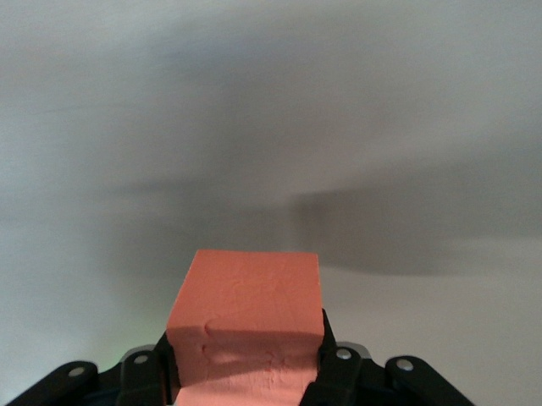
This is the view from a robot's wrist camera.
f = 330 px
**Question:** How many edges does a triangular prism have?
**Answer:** Nine edges

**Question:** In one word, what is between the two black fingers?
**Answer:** Block

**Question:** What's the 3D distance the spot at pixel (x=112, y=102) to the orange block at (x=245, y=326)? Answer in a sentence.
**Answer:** I get 0.175m.

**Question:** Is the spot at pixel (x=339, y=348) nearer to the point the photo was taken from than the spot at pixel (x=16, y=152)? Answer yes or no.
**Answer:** yes

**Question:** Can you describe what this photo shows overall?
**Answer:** An orange-red block sits between the black fingers of a gripper at the bottom of the view. Behind it is a plain, pale grey background with soft, blurry shadows across it.

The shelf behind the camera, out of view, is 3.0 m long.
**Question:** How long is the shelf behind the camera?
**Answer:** The shelf is 3.0 m long.

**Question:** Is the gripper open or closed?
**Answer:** The gripper is closed on the object it is holding.

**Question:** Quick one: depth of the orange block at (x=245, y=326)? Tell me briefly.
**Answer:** About 0.130m from the camera.

